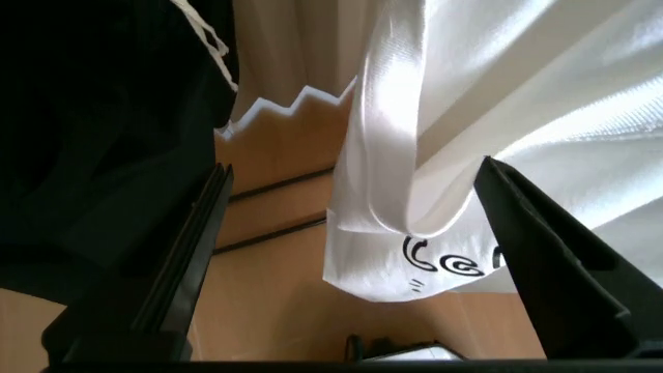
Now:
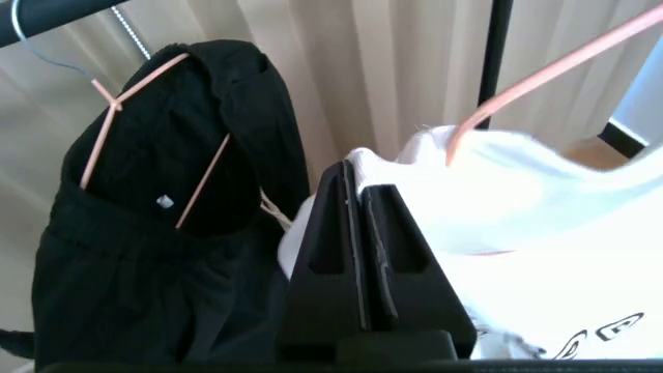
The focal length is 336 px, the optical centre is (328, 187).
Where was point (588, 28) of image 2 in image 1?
out of view
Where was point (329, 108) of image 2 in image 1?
out of view
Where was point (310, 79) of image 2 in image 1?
out of view
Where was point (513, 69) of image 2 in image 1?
out of view
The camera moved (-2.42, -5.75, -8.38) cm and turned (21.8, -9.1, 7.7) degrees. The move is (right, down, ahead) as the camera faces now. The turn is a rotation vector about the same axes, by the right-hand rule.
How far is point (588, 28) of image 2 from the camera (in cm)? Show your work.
Same point in image 1: out of view, so can't triangulate
Estimated depth ≈ 84.5 cm
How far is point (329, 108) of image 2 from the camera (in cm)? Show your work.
Same point in image 1: out of view, so can't triangulate
Estimated depth ≈ 85.4 cm
